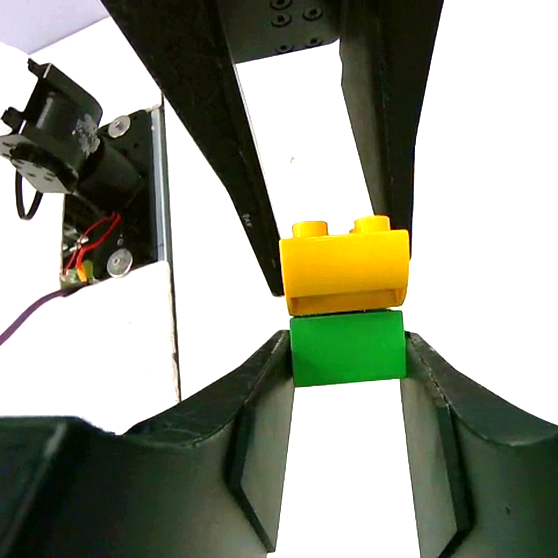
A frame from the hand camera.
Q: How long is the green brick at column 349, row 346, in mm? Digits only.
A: 31
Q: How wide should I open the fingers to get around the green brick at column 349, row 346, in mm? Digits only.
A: 19
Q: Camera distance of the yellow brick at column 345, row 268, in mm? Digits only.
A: 114
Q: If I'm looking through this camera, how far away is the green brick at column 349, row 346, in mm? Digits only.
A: 125
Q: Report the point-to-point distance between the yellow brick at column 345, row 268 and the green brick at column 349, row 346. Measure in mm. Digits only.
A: 24
